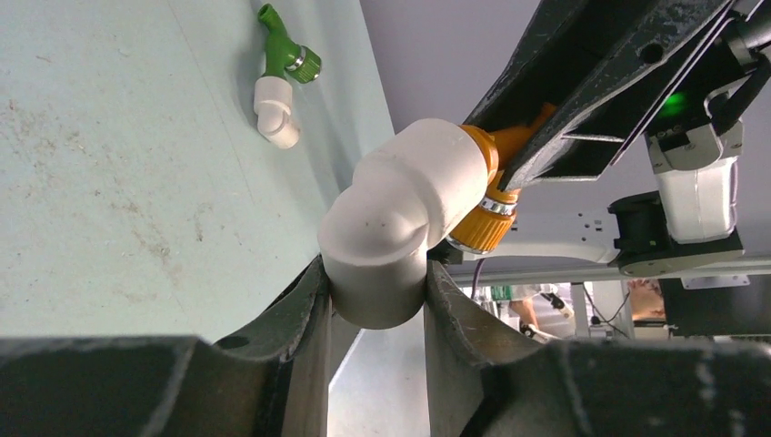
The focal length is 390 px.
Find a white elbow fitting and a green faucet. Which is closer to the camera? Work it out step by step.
White elbow fitting: pixel (276, 127), depth ~ 38.8 cm
Green faucet: pixel (290, 58), depth ~ 42.9 cm
Comparison: 38.8 < 42.9
Closer: white elbow fitting
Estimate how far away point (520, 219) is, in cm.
52.4
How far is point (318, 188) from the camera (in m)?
0.502
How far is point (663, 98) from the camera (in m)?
0.185
